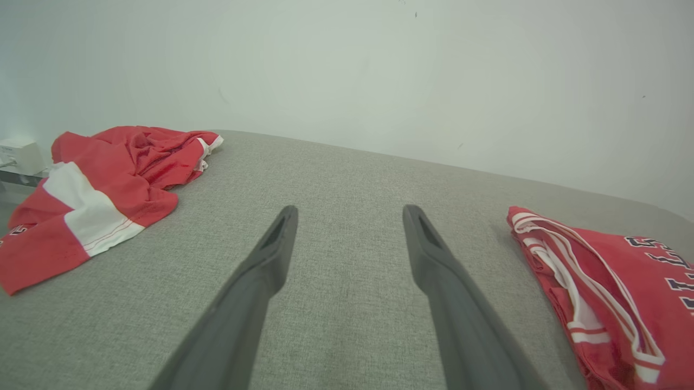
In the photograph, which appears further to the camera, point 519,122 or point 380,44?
point 519,122

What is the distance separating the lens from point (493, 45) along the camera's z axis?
1.711 feet

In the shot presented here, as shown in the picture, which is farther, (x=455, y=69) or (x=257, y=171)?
(x=455, y=69)

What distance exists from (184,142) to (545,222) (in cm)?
43.7

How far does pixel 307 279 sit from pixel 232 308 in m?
0.154

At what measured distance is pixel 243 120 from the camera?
0.615m

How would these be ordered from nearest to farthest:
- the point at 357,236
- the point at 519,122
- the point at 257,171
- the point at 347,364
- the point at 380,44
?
the point at 347,364, the point at 357,236, the point at 257,171, the point at 380,44, the point at 519,122

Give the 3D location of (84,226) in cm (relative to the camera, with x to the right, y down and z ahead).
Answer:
(-22.0, 1.7, 20.7)

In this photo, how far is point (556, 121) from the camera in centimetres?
59.2

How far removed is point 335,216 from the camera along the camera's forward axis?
28.1cm

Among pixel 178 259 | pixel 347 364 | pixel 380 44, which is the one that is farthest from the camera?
pixel 380 44

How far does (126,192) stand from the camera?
23.7cm

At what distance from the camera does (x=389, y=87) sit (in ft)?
1.871

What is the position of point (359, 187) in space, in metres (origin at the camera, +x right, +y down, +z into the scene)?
(0.015, -0.025, 0.337)

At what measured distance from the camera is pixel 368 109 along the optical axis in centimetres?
59.6

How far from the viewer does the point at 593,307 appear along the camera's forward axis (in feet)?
0.662

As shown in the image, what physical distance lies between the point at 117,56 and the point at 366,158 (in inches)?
24.07

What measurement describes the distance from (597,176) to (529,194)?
44.5 cm

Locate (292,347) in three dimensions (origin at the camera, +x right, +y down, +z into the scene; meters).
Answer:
(-0.037, 0.096, 0.175)

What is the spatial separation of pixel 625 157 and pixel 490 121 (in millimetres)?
383

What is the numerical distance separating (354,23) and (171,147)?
1.392ft

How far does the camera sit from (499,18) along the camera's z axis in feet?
1.634
